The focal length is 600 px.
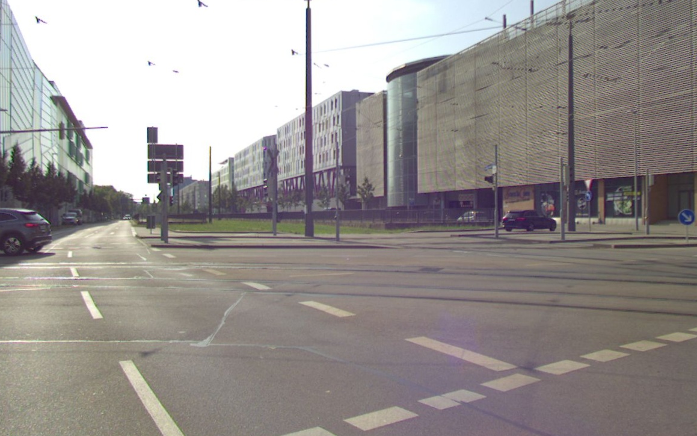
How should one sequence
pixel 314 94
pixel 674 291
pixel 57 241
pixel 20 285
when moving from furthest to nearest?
pixel 314 94 → pixel 57 241 → pixel 20 285 → pixel 674 291

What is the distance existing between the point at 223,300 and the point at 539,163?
64.3 meters

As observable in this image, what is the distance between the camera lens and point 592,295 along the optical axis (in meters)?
9.99

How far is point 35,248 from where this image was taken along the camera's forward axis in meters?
19.5

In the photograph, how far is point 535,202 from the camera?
232 feet

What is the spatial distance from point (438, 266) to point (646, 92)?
48.8m

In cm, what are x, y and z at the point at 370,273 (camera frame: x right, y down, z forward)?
(47, 120, 1333)

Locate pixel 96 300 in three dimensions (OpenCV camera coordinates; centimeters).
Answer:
(-408, 129, 950)

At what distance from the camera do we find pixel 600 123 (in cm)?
6080

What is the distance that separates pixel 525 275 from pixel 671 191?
164ft

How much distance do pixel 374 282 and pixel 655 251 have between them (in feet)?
43.4

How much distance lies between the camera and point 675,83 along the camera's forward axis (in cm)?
5276

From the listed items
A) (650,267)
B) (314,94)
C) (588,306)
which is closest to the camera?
(588,306)

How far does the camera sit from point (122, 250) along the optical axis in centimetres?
2192

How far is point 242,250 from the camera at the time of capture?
22.2 meters

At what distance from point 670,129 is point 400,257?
44.0 metres

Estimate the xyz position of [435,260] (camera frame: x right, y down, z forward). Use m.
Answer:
(2.43, 1.17, 17.21)

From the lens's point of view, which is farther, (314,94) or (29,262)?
(314,94)

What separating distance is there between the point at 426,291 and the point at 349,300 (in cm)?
164

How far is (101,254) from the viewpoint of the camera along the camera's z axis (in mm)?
20333

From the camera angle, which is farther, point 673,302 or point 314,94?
point 314,94

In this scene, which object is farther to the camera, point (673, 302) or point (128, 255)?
point (128, 255)

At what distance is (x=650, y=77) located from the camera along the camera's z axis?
54.4 m
